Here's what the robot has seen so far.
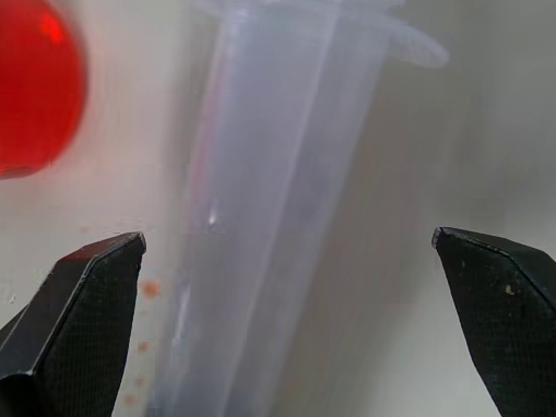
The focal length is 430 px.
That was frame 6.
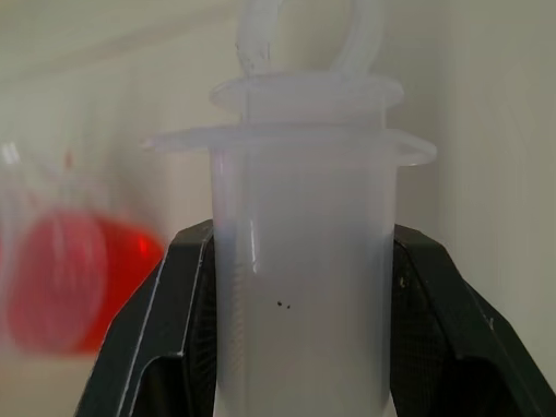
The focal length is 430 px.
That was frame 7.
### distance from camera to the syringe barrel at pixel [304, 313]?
Around 77 mm.

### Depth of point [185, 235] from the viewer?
81 mm.

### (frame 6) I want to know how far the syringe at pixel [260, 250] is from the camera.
Roughly 116 mm from the viewpoint.

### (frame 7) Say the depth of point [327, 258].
76 mm or so.

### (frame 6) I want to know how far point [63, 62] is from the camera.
I'd say 131 mm.

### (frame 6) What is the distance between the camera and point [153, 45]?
125 mm or so.

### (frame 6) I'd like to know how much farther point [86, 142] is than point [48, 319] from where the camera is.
79 mm, approximately.

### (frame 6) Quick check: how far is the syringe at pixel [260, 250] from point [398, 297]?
The distance is about 37 mm.

